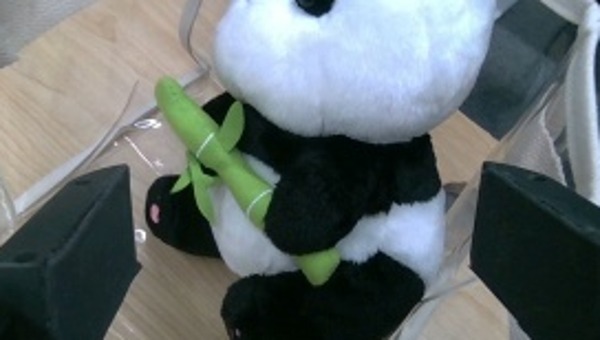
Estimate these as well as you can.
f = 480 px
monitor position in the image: no monitor in view
plush panda in frame: YES
